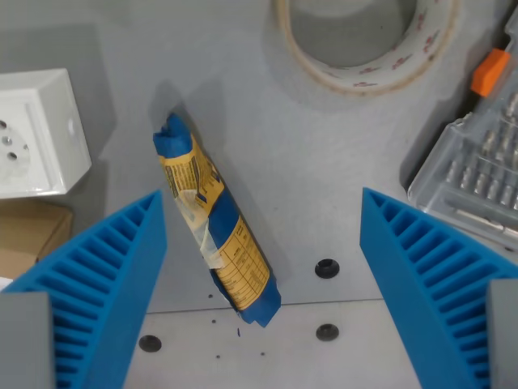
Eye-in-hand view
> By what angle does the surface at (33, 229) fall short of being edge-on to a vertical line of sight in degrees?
4 deg
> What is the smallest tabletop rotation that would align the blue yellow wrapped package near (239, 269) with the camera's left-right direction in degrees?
66 deg
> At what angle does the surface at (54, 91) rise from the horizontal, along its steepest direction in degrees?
88 deg
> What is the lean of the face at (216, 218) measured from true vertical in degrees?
30 deg
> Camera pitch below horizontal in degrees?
64 deg
